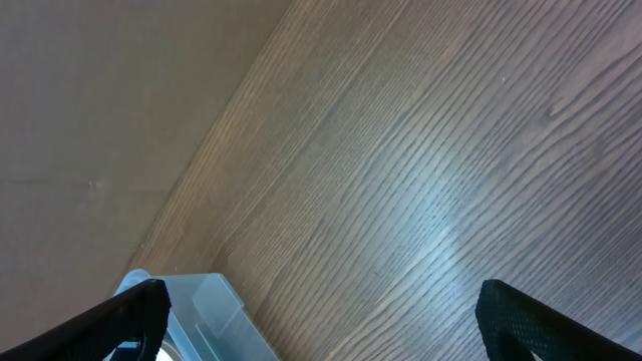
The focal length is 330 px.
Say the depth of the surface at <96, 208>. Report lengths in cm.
Depth: 49.2 cm.
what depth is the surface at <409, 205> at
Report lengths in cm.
37.4 cm.
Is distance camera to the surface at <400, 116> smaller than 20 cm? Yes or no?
no
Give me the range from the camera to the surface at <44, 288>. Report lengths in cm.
The surface at <44, 288> sits about 51.9 cm away.
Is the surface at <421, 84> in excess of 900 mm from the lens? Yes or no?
no
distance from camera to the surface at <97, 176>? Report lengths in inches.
It's 18.1 in away.
